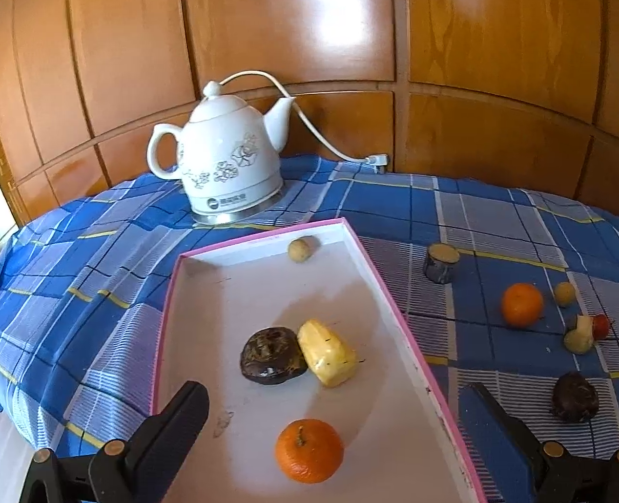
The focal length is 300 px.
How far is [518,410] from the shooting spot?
0.515ft

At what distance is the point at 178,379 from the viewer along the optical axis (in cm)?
21.1

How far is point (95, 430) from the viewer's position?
6.81 inches

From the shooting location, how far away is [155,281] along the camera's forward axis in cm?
31.2

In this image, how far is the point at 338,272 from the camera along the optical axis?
294mm

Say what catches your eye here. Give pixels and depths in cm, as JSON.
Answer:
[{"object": "yellow chunk", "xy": [328, 353], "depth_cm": 18.6}, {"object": "dark brown fruit", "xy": [269, 355], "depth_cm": 19.4}, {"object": "white ceramic kettle", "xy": [228, 169], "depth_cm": 37.3}, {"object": "pink-rimmed white tray", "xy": [380, 289], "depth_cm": 23.3}, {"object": "small tan ball", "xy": [299, 250], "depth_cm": 30.3}]

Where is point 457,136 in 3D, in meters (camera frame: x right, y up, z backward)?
(0.249, 0.209, -0.452)

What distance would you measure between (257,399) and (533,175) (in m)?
0.575

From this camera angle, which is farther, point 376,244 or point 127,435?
point 376,244

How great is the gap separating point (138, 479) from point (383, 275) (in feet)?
0.890

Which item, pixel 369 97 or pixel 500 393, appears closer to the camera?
pixel 500 393

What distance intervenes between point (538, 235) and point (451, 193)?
0.151 metres

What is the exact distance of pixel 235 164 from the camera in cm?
37.2

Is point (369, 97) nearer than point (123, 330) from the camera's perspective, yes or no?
No

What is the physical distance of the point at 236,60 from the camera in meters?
0.462

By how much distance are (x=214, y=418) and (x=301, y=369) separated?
0.246ft

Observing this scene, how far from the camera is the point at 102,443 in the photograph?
164mm

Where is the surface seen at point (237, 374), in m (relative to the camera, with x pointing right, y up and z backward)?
(-0.058, -0.093, -0.213)
